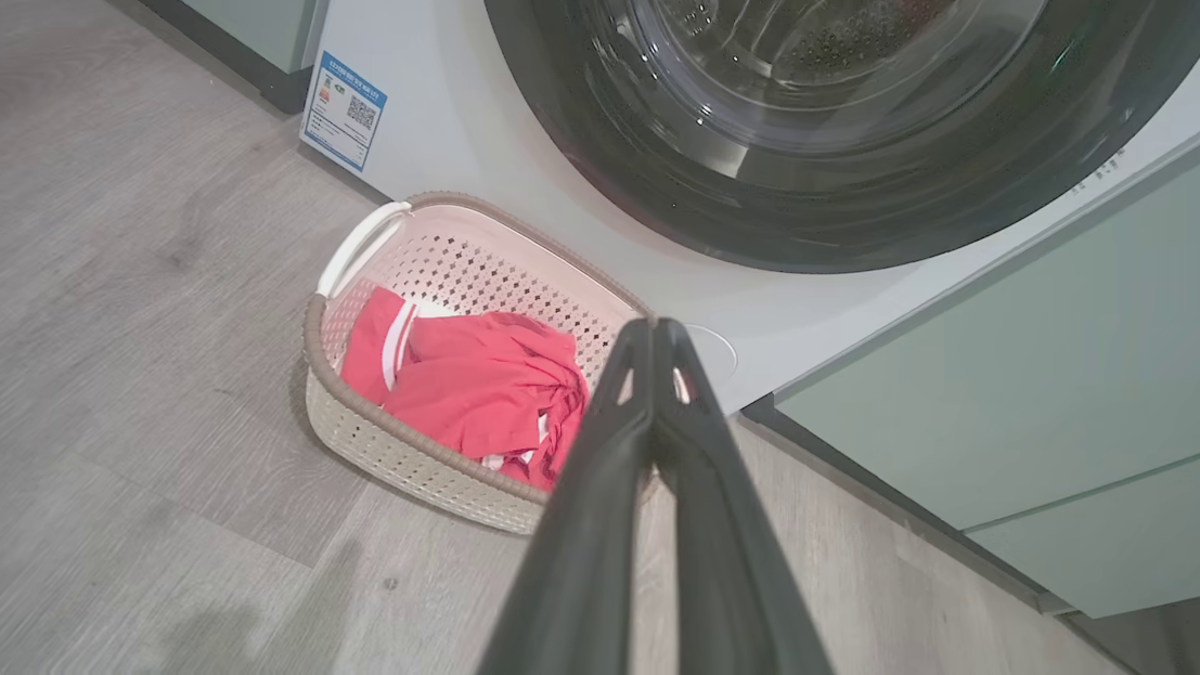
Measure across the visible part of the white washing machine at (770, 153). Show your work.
True span ≈ 81.5 cm
Edge pixels: (325, 153), (1181, 153)
Span in the image = 1181 - 325 = 856 px
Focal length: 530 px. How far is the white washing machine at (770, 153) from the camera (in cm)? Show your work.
Distance from the camera = focal length · true span / span in the image = 530 · 81.5 / 856 = 50.5 cm
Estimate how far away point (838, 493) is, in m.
0.873
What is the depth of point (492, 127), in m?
0.515
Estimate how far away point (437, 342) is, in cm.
50.1
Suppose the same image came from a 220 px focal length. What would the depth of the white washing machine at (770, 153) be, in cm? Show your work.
Distance from the camera = focal length · true span / span in the image = 220 · 81.5 / 856 = 20.9 cm
